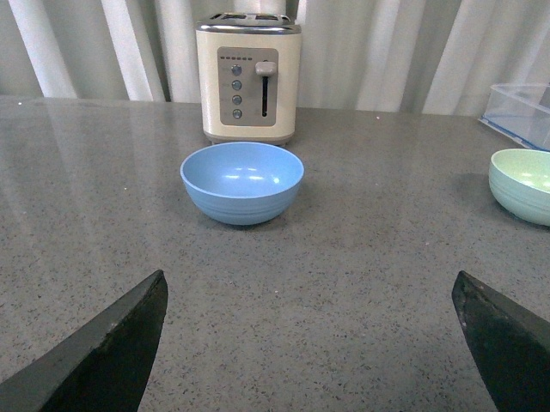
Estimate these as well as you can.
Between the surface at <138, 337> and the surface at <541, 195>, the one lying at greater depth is the surface at <541, 195>.
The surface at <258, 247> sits 36.0 centimetres from the camera.
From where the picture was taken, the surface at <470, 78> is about 77.7 centimetres away.
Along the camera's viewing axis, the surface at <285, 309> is 28.8 centimetres out.
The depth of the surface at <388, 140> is 64.5 centimetres.
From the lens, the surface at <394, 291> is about 30.9 centimetres away.
